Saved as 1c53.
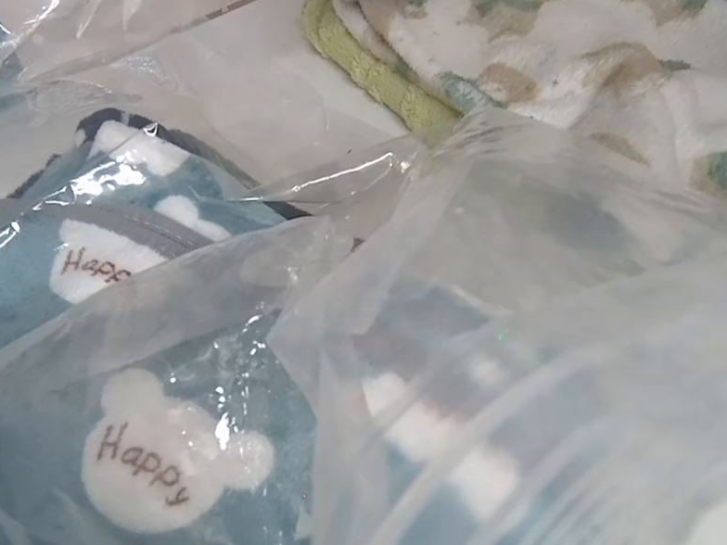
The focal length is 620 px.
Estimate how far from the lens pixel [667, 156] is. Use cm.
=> Depth: 41.7cm.
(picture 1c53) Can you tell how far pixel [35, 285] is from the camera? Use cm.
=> The camera is 28.3cm from pixel [35, 285].
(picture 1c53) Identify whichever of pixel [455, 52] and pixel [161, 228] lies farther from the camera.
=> Pixel [455, 52] is farther.
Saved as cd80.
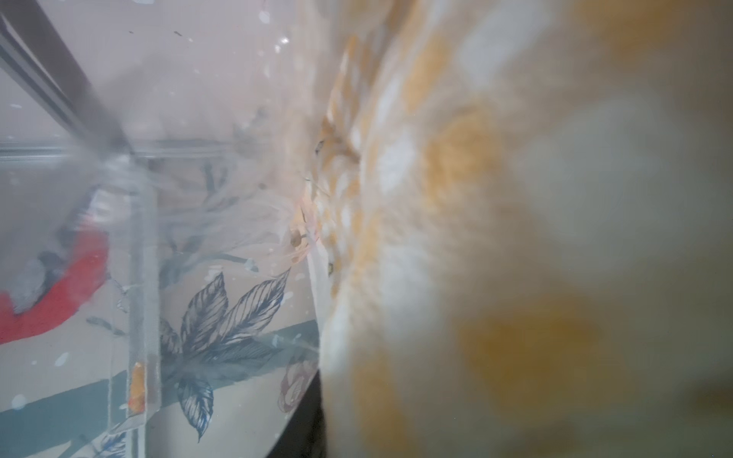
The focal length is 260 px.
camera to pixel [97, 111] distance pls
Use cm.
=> Approximately 51.7cm.
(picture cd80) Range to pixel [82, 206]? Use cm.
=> It's 57.4cm away.
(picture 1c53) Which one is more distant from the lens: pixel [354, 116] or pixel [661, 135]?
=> My answer is pixel [354, 116].
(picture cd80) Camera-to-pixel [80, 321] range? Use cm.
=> Close to 52.7cm.
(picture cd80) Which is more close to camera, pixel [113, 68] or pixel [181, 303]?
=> Pixel [113, 68].
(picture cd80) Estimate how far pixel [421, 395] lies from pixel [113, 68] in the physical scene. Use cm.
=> Best guess: 69.4cm.
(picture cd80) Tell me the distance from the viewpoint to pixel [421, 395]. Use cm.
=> 6.6cm.
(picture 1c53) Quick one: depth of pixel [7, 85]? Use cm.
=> Somewhere near 50.6cm.
